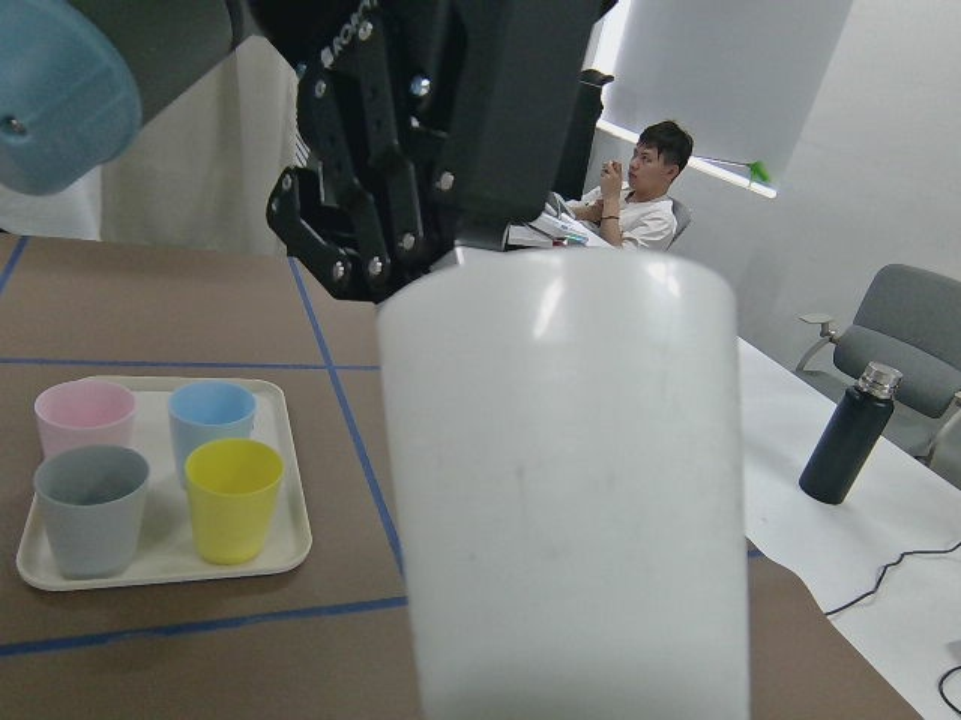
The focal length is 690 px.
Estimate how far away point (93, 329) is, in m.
0.864
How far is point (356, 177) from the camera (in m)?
0.202
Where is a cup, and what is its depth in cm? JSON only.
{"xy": [571, 497], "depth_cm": 12.0}
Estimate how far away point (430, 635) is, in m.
0.134
